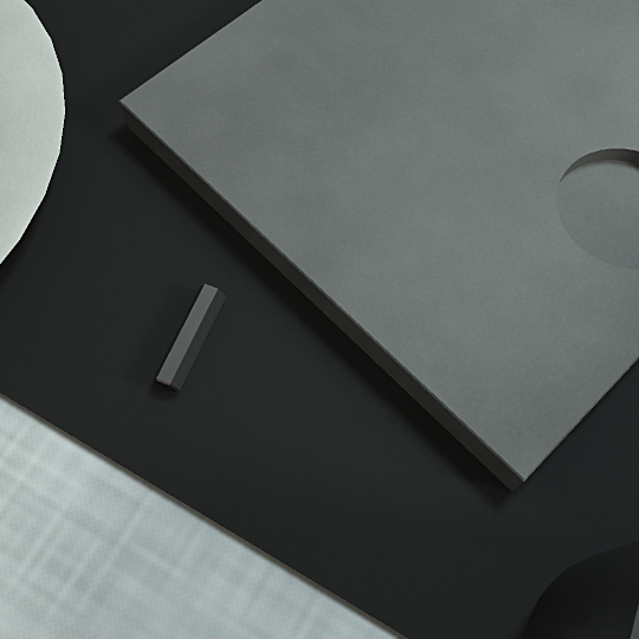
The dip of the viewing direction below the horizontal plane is 67 deg.
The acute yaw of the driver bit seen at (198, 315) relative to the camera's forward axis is 25 deg.
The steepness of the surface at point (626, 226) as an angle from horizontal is 0 deg.
